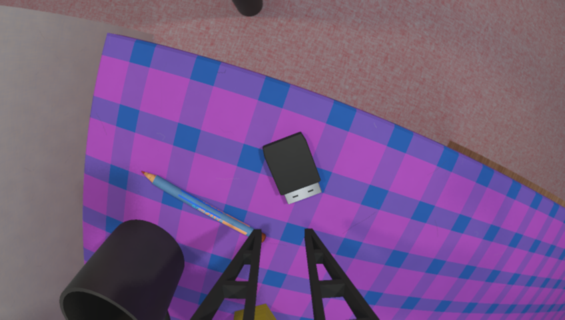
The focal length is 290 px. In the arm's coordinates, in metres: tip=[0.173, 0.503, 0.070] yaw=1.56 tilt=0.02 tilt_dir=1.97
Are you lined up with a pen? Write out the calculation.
Pen: pixel (201, 205)
Where the gripper would land: (281, 196)
Error right in the image ≈ -0.057 m
Error up in the image ≈ -0.003 m
Image right, in the arm's axes = (cos(yaw), sin(yaw)) = (cos(1.56), sin(1.56)) = (0.011, 1.000)
Image up, in the arm's axes = (-sin(yaw), cos(yaw)) = (-1.000, 0.011)
Move = error right × image right + error up × image up = -0.057 × (0.011, 1.000) + (-0.003) × (-1.000, 0.011) = (0.002, -0.057) m
Target = tip + move = (0.173, 0.503) + (0.002, -0.057) = (0.175, 0.446) m
Distance to move = √(0.002² + (-0.057)²) = 0.057 m
Lined up (within 0.02 m)? 0.057 ≥ 0.02, so no
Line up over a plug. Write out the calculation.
Plug: pixel (293, 167)
Where the gripper would land: (281, 196)
Error right in the image ≈ 0.008 m
Error up in the image ≈ 0.025 m
Image right, in the arm's axes = (cos(yaw), sin(yaw)) = (cos(1.56), sin(1.56)) = (0.011, 1.000)
Image up, in the arm's axes = (-sin(yaw), cos(yaw)) = (-1.000, 0.011)
Move = error right × image right + error up × image up = 0.008 × (0.011, 1.000) + 0.025 × (-1.000, 0.011) = (-0.025, 0.008) m
Target = tip + move = (0.173, 0.503) + (-0.025, 0.008) = (0.148, 0.511) m
Distance to move = √((-0.025)² + 0.008²) = 0.026 m
Lined up before moving (within 0.02 m)? 0.026 ≥ 0.02, so no
